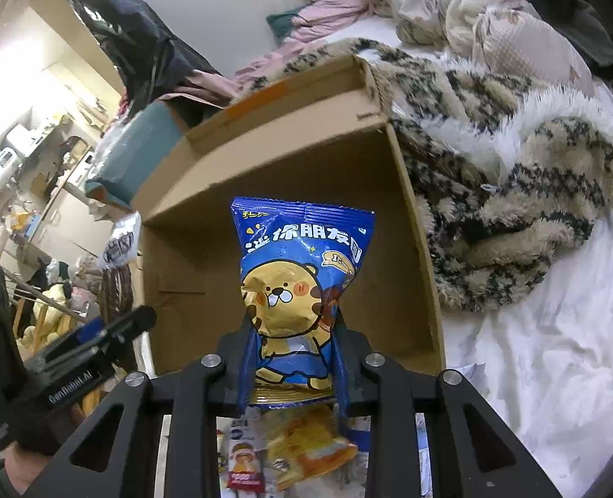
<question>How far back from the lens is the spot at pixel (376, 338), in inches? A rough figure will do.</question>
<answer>9 inches</answer>
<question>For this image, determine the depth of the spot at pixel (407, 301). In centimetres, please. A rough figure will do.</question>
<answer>23 centimetres</answer>
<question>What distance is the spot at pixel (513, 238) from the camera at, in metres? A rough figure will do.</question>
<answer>0.16 metres</answer>
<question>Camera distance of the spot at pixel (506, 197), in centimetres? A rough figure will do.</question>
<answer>16 centimetres</answer>
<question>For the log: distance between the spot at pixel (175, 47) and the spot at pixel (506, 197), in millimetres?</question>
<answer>1044 millimetres</answer>
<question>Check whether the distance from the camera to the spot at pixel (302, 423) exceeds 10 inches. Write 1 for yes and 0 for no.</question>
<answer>0</answer>
